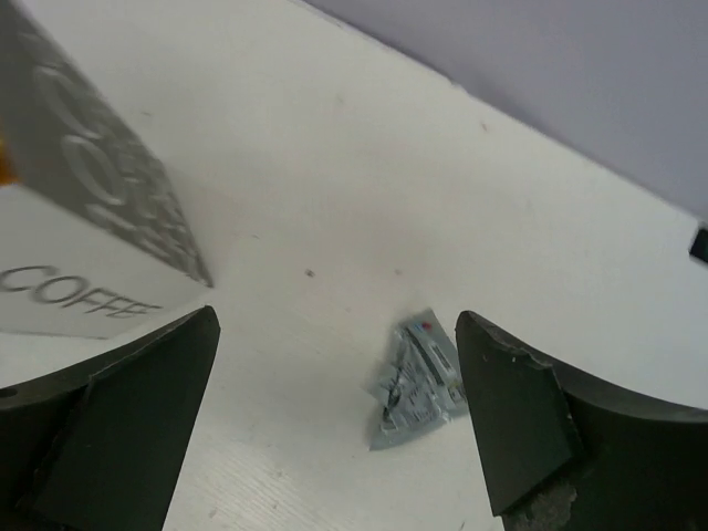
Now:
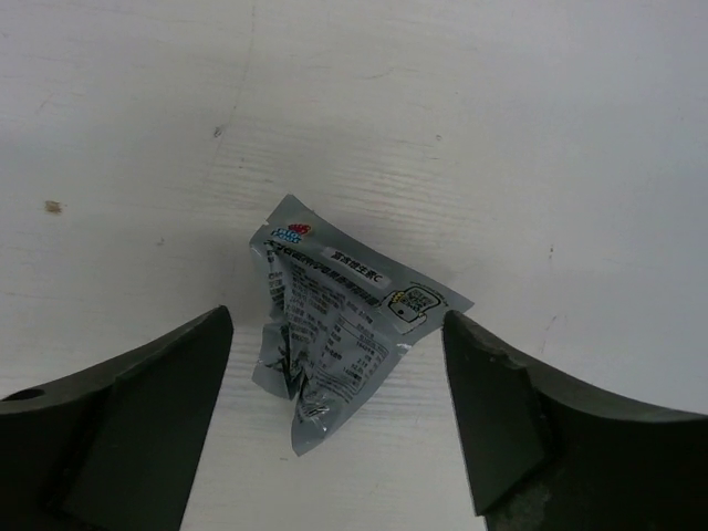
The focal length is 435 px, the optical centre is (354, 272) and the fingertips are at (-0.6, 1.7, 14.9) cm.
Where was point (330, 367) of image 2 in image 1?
[407, 407]
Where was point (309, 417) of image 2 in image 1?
[385, 431]
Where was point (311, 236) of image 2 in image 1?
[429, 332]
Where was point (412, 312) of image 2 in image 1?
[458, 396]
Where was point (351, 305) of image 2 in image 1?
[427, 380]
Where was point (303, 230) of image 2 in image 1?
[427, 327]
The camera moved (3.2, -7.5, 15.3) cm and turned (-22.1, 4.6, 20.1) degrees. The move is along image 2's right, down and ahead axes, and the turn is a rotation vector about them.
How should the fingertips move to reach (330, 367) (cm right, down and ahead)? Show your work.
Same point in image 1: (407, 407)
Lens distortion: small
Without the rotation = (407, 407) rotated by (22.1, -4.6, -20.1) degrees = (383, 219)
Shift in y = 219 − 367 = -148 px
Pixels from centre = 219 − 272 = -53 px
Depth = (focal length × move down − pixels from centre × move ahead) ÷ shift = (435 × (-7.5) − (-53) × 15.3) ÷ (-148) = (-3262.5 − (-810.9)) ÷ (-148) = -2451.6 ÷ (-148) = 16.6 cm
Right of the camera = (x − centre x) × depth ÷ focal length = (330 − 354) × 16.6 ÷ 435 = -0.9 cm
Down from the camera = (y − centre y) × depth ÷ focal length = (367 − 272) × 16.6 ÷ 435 = 3.6 cm
From the fingertips = (right, down, depth) − fingertips = (-0.9, 3.6, 16.6) − (-0.6, 1.7, 14.9) = (-0.3, 1.9, 1.7) cm
Would the fingertips close on that exact spot? no
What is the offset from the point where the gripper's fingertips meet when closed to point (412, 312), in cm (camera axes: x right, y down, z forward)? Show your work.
Same point in image 1: (458, 396)
Lens distortion: small
Without the rotation = (458, 396) rotated by (22.1, -4.6, -20.1) degrees = (426, 192)
Shift in y = 192 − 312 = -120 px
Pixels from centre = 192 − 272 = -80 px
Depth = (focal length × move down − pixels from centre × move ahead) ÷ shift = (435 × (-7.5) − (-80) × 15.3) ÷ (-120) = (-3262.5 − (-1224)) ÷ (-120) = -2038.5 ÷ (-120) = 17.0 cm
Right of the camera = (x − centre x) × depth ÷ focal length = (412 − 354) × 17.0 ÷ 435 = 2.3 cm
Down from the camera = (y − centre y) × depth ÷ focal length = (312 − 272) × 17.0 ÷ 435 = 1.6 cm
From the fingertips = (right, down, depth) − fingertips = (2.3, 1.6, 17.0) − (-0.6, 1.7, 14.9) = (2.9, -0.1, 2.1) cm
Would the fingertips close on that exact spot? maybe
